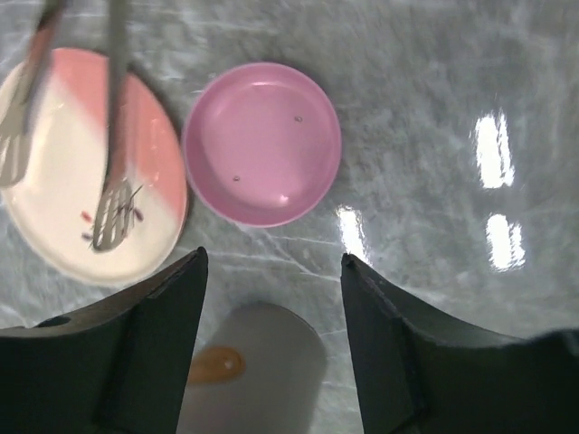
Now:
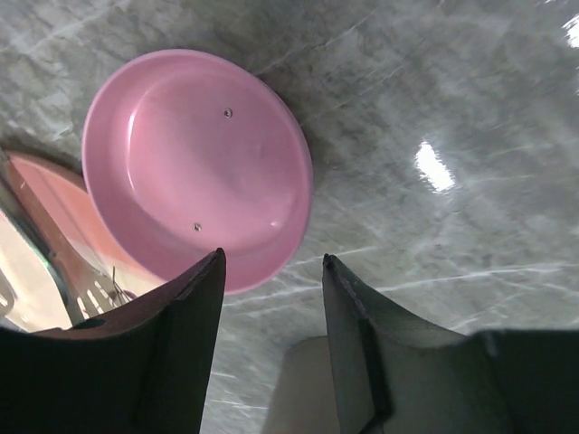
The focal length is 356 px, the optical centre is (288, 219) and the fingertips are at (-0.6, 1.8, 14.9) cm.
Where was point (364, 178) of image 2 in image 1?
[356, 195]
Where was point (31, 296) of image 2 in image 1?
[37, 182]
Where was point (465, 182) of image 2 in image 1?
[411, 222]
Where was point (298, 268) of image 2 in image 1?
[282, 242]
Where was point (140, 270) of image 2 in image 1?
[162, 197]
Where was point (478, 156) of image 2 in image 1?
[424, 209]
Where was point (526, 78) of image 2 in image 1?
[462, 176]
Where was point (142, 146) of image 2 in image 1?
[230, 112]
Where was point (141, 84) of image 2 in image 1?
[257, 77]
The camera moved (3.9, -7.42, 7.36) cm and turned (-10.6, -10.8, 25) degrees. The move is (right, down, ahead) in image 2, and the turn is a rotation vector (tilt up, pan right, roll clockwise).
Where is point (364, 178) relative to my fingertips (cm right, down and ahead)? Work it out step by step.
Same point in image 1: (356, 195)
Lens distortion: small
Without the rotation = (356, 195) rotated by (10.6, 10.8, -25) degrees = (398, 81)
Parallax in y = 81 - 178 = -97 px
Pixels from centre = 81 - 219 = -138 px
Depth = (focal length × move down - pixels from centre × move ahead) / parallax = (356 × (-7.42) - (-138) × 7.36) / (-97) = (-2641.52 - (-1015.68)) / (-97) = -1625.84 / (-97) = 16.8 cm
Right of the camera = (x - centre x) × depth / focal length = (364 - 288) × 16.8 / 356 = 3.6 cm
Down from the camera = (y - centre y) × depth / focal length = (178 - 219) × 16.8 / 356 = -1.9 cm
Offset = (right, down, depth) - fingertips = (3.6, -1.9, 16.8) - (-0.6, 1.8, 14.9) = (4.2, -3.7, 1.9) cm
Would the fingertips close on that exact spot? no
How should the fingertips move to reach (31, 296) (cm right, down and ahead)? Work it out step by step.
Same point in image 1: (37, 182)
Lens distortion: small
Without the rotation = (37, 182) rotated by (10.6, 10.8, -25) degrees = (117, 210)
Parallax in x = 117 - 31 = 86 px
Pixels from centre = 117 - 288 = -171 px
Depth = (focal length × move right - pixels from centre × move ahead) / parallax = (356 × 3.9 - (-171) × 7.36) / 86 = (1388.4 - (-1258.56)) / 86 = 2646.96 / 86 = 30.8 cm
Right of the camera ≈ -22.6 cm
Down from the camera ≈ 6.8 cm
Offset = (right, down, depth) - fingertips = (-22.6, 6.8, 30.8) - (-0.6, 1.8, 14.9) = (-22.0, 5.0, 15.9) cm
Would the fingertips close on that exact spot? no
